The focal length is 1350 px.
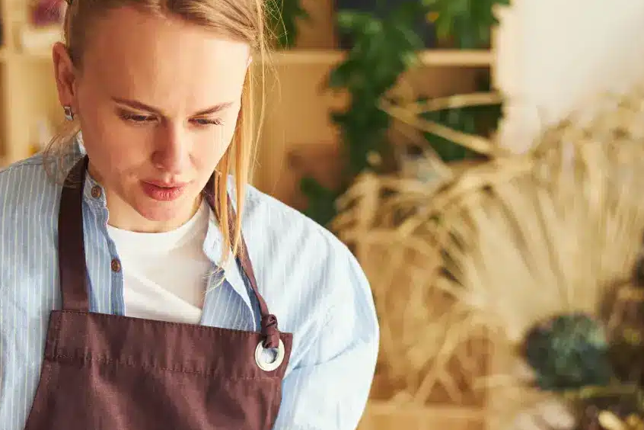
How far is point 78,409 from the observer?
4.68 ft

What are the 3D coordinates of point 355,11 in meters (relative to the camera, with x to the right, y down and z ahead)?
(0.08, -0.50, 3.39)

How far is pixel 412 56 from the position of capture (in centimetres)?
329

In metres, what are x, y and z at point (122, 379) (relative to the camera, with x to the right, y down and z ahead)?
(-0.21, 0.18, 1.44)

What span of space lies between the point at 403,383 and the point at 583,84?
0.92 meters

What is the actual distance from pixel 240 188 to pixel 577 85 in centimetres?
214

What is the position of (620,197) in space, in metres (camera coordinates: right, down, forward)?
(0.66, -0.04, 3.00)

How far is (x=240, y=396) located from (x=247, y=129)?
0.31 m

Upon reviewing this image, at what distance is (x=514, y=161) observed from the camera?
10.3 feet

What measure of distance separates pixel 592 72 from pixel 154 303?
225 cm

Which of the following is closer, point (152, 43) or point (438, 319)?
point (152, 43)

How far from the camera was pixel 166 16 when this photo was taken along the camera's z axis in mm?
1362

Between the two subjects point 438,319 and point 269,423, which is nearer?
point 269,423

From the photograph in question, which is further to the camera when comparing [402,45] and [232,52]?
[402,45]

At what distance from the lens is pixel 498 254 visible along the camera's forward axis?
10.0 feet

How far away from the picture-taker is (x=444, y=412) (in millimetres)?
3405

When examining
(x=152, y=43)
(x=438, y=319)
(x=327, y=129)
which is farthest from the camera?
(x=327, y=129)

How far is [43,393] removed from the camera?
1428 millimetres

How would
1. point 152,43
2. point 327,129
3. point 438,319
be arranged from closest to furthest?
1. point 152,43
2. point 438,319
3. point 327,129

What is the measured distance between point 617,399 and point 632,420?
11cm

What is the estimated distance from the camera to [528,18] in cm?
355

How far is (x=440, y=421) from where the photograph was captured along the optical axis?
148 inches

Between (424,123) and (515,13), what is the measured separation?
1.43 feet
